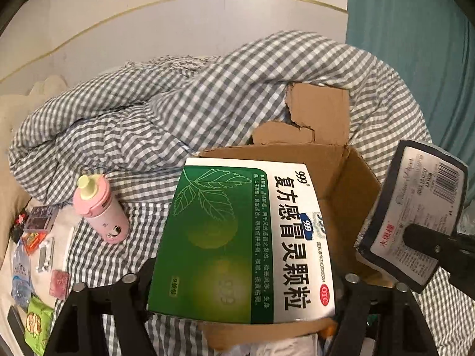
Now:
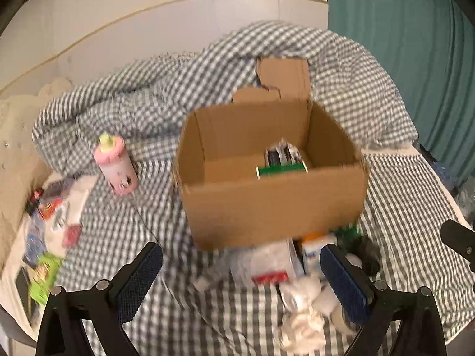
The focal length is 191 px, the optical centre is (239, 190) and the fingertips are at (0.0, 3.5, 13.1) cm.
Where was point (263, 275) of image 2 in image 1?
out of view
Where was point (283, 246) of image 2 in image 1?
[308, 345]
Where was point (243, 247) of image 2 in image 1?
[261, 340]
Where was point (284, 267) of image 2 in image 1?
out of view
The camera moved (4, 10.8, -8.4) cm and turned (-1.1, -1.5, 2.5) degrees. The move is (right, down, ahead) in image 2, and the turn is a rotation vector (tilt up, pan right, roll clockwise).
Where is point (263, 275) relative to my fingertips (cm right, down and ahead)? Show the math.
Same point in image 1: out of view, so can't triangulate
Estimated depth ≈ 23.7 cm
Right of the camera ≈ 3.1 cm
Down from the camera ≈ 11.4 cm
Offset = (right, down, depth) - fingertips = (3.1, 11.4, 23.7) - (0.0, 3.5, 13.1) = (3.1, 7.9, 10.6) cm
Between the fingers? no
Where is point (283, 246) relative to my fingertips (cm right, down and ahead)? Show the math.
Same point in image 1: (308, 345)
Lens distortion: too large to triangulate
Estimated depth ≈ 26.7 cm
Right of the camera ≈ 6.4 cm
Down from the camera ≈ 8.3 cm
Offset = (right, down, depth) - fingertips = (6.4, 8.3, 26.7) - (0.0, 3.5, 13.1) = (6.4, 4.8, 13.6) cm
Between the fingers? no
